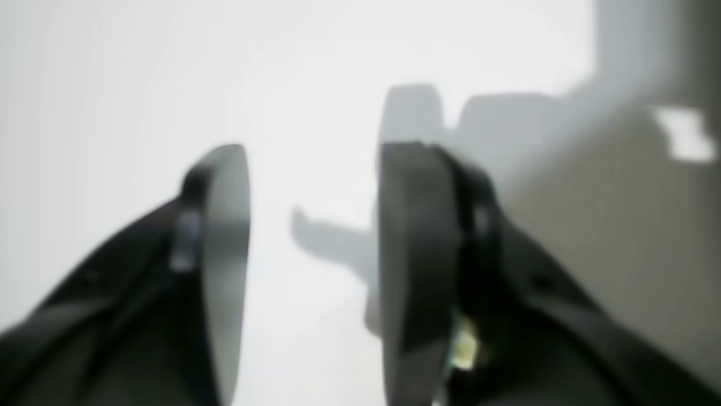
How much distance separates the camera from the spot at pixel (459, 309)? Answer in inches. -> 3.5
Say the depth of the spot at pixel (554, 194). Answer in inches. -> 5.6
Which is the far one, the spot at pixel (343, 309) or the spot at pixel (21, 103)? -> spot at pixel (21, 103)
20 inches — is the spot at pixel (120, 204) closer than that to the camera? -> yes
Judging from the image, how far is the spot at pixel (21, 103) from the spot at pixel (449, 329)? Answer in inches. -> 11.9
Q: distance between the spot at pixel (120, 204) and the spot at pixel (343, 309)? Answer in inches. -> 5.0
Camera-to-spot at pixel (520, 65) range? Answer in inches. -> 5.7
